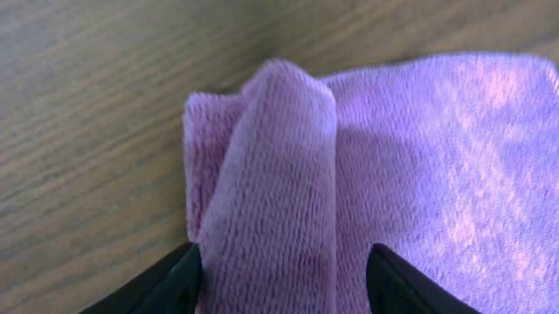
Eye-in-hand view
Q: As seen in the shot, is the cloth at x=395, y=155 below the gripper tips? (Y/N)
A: N
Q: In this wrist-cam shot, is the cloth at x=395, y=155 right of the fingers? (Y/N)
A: Y
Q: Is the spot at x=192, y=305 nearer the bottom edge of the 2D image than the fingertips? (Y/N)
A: Y
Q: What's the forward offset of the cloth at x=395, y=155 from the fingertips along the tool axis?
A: 0.044 meters
